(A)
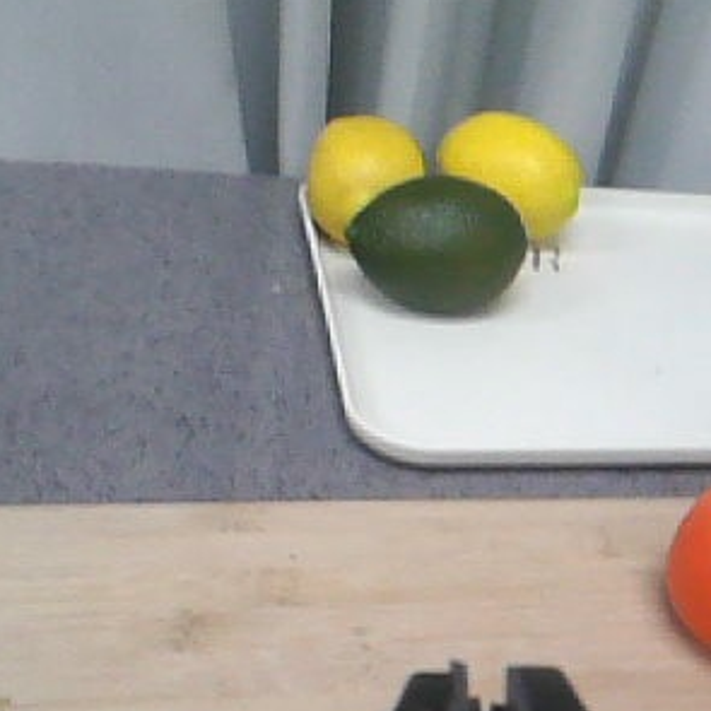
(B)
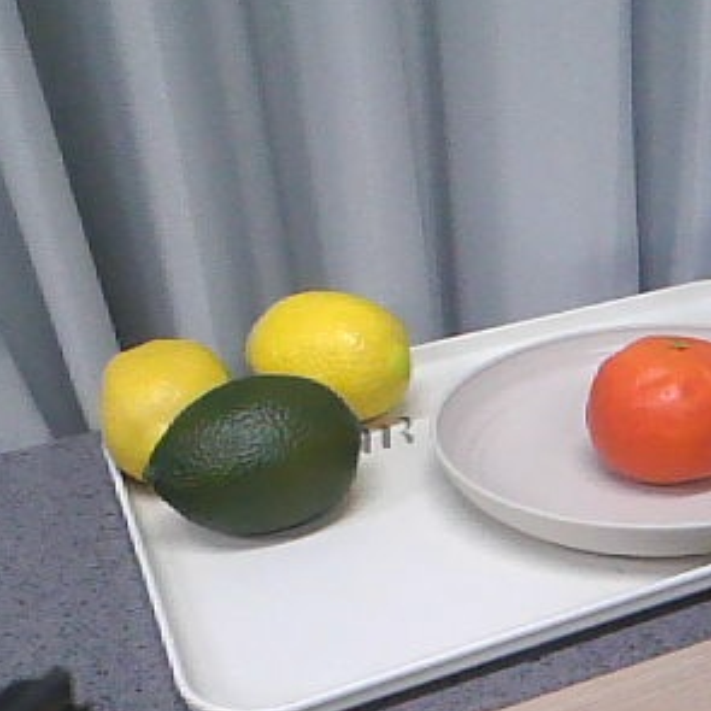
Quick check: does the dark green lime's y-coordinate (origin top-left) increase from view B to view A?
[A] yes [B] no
[B] no
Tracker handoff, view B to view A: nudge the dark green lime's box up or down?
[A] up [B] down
[A] up
